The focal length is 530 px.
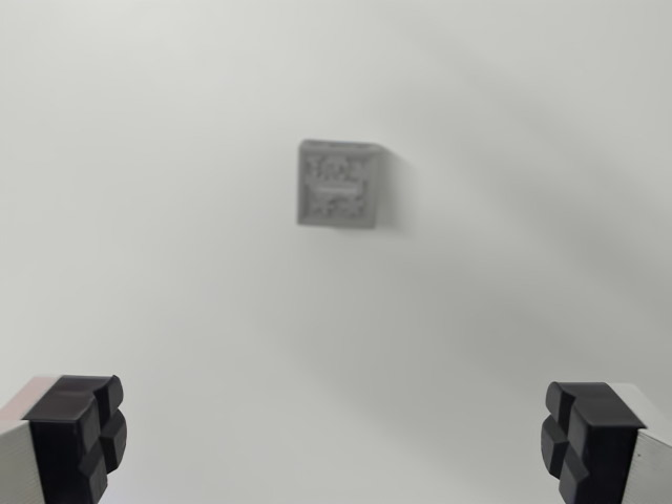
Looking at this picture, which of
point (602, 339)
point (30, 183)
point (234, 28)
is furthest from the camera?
point (602, 339)

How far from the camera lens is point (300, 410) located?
1.482 ft

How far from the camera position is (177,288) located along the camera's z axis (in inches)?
16.62

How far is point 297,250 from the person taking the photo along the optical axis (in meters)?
0.415

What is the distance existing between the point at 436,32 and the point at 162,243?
25.5 centimetres

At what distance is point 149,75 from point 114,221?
0.367 ft

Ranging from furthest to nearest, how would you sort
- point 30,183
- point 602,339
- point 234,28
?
point 602,339, point 30,183, point 234,28

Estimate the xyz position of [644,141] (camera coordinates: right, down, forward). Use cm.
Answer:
(21.9, -8.3, 39.3)

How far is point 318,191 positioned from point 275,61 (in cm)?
10.1

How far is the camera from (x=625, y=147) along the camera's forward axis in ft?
1.294

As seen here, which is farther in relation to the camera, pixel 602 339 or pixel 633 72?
pixel 602 339

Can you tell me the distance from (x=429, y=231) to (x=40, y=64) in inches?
12.01

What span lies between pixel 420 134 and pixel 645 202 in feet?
0.586

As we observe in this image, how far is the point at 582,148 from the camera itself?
1.295ft

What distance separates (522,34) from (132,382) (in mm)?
403

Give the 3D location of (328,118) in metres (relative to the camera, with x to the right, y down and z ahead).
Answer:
(-0.012, -0.099, 0.388)

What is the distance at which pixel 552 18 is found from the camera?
1.215 feet

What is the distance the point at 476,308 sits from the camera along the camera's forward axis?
1.405 feet

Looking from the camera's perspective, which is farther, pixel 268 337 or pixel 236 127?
pixel 268 337

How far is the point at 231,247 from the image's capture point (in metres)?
0.414

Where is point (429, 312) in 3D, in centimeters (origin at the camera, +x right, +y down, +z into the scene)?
(6.9, 4.7, 42.9)

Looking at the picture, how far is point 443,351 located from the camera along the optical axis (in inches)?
17.25

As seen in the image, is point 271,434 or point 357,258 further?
point 271,434
